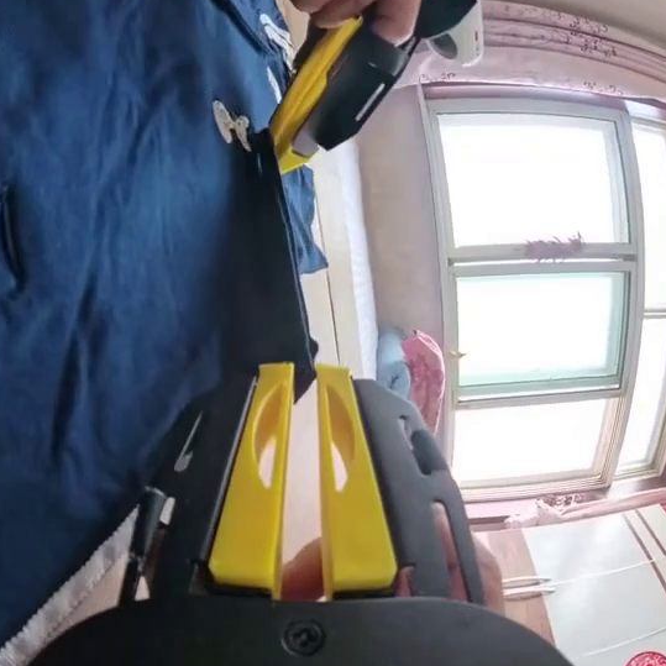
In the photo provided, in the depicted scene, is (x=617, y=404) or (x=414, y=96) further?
(x=617, y=404)

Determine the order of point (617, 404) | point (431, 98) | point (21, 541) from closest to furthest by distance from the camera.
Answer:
1. point (21, 541)
2. point (431, 98)
3. point (617, 404)

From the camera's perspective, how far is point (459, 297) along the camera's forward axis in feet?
9.92

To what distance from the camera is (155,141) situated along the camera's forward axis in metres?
0.22

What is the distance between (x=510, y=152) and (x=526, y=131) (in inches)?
9.52

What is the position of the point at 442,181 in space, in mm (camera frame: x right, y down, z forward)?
(922, -1272, 2673)

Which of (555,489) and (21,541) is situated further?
(555,489)

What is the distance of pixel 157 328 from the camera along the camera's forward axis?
21.9 centimetres

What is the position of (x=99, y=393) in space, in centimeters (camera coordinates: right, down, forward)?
(-13.0, 3.1, 16.2)

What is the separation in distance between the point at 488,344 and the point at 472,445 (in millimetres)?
1167

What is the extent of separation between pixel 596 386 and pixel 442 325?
6.265ft

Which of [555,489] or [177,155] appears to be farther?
[555,489]

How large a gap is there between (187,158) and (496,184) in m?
2.98

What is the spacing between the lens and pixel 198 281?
0.28 meters

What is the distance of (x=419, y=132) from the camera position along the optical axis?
2.56 meters

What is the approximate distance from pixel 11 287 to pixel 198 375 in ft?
0.55

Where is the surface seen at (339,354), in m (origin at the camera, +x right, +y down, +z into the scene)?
(0.021, 0.068, 1.131)

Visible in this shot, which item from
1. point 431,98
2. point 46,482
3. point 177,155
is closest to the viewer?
point 46,482

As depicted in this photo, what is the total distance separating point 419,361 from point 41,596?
254.5 centimetres

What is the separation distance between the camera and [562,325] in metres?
2.95

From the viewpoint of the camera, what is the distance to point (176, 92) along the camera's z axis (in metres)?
0.24

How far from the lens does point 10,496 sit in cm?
9.7

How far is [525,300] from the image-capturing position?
115.09 inches
